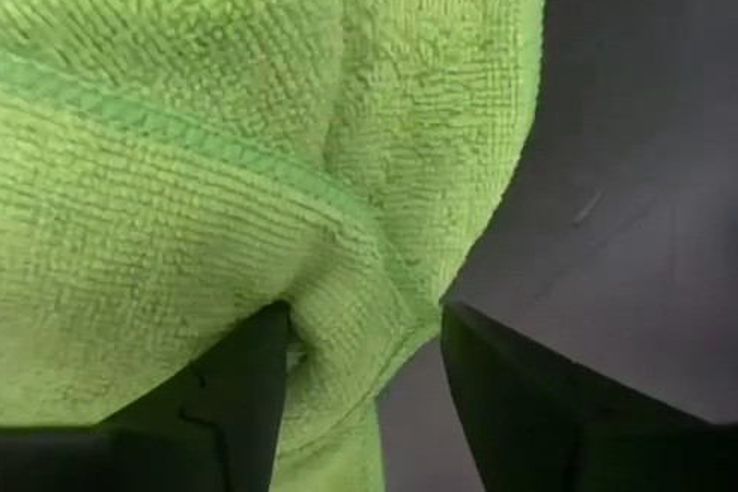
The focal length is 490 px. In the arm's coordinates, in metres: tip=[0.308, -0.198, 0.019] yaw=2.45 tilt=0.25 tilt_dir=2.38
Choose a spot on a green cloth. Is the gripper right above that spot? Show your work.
Green cloth: at (160, 146)
Going straight down, the gripper lands at: (367, 327)
Offset right in the image ≈ -0.039 m
Offset up in the image ≈ 0.043 m
Image right, in the arm's axes = (cos(yaw), sin(yaw)) = (cos(2.45), sin(2.45)) = (-0.770, 0.638)
Image up, in the arm's axes = (-sin(yaw), cos(yaw)) = (-0.638, -0.770)
Move = offset right × image right + offset up × image up = -0.039 × (-0.770, 0.638) + 0.043 × (-0.638, -0.770) = (0.003, -0.058) m
Goal = tip + move = (0.308, -0.198) + (0.003, -0.058) = (0.311, -0.256) m
Length of the move = √(0.003² + (-0.058)²) = 0.058 m
Lined up (within 0.02 m)? 0.058 ≥ 0.02, so no
